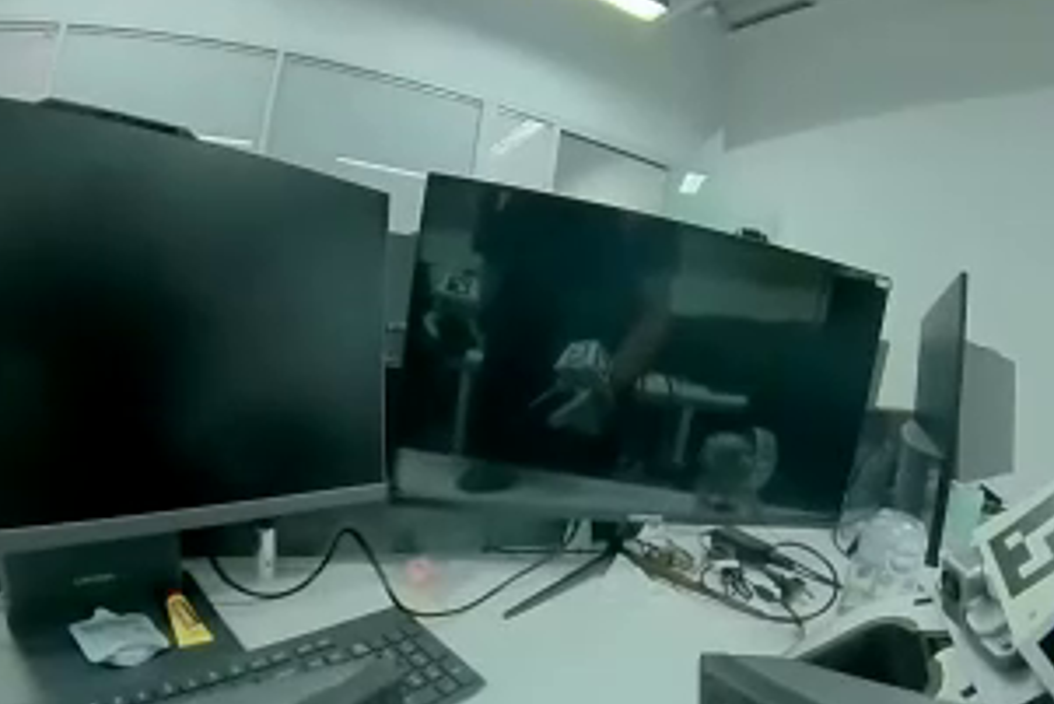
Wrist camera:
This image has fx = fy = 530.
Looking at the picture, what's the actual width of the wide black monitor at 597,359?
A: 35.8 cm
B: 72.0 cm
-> A
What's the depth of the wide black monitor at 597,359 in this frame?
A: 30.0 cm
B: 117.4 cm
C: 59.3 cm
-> C
